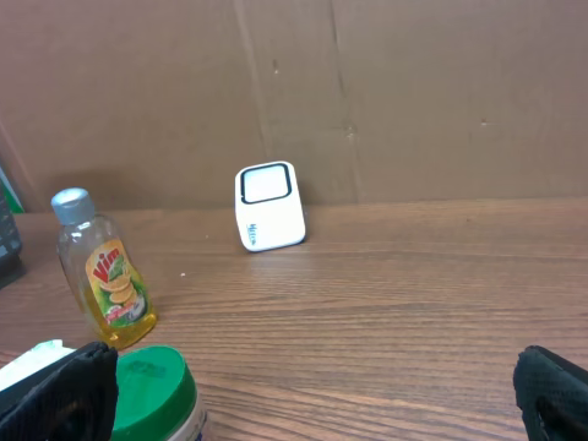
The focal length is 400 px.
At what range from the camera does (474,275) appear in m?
0.414

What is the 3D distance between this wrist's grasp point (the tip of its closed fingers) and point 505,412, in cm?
24.4

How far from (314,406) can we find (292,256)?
0.242 meters

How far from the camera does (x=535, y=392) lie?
0.271 feet

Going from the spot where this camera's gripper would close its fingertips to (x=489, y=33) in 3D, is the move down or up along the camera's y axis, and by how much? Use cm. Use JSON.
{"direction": "up", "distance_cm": 26.9}

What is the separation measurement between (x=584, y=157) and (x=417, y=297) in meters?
0.322

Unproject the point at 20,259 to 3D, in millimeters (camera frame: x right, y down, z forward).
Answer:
(-424, 60, 650)

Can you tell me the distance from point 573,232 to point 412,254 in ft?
0.637

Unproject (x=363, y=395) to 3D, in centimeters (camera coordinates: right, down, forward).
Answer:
(5.5, 13.7, 30.7)

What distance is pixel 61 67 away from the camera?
29.92 inches

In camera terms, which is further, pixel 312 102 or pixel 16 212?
pixel 16 212

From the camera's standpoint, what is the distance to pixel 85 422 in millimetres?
87

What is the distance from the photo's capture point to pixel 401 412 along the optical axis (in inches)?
11.28

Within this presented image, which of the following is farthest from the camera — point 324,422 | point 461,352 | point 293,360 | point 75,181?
point 75,181

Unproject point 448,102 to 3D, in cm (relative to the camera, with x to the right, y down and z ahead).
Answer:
(21.4, -16.3, 53.0)

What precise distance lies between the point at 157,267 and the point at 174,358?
1.084ft

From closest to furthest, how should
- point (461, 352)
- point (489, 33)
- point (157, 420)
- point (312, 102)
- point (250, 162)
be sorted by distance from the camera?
point (157, 420), point (461, 352), point (489, 33), point (312, 102), point (250, 162)

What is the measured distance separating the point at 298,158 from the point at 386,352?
38.9 cm

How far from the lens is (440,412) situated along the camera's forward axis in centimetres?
27.9

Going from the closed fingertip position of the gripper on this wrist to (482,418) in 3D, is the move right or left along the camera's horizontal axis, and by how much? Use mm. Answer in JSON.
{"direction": "right", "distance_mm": 124}

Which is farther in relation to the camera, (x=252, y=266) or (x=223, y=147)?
(x=223, y=147)

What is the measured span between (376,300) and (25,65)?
2.638 feet

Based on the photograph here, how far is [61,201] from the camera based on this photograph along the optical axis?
375 mm

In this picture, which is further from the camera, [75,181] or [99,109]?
[75,181]

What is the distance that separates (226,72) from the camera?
63.8 centimetres

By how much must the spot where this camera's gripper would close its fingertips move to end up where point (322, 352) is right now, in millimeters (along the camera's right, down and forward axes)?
(19, 85, 265)

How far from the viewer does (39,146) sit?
0.881 metres
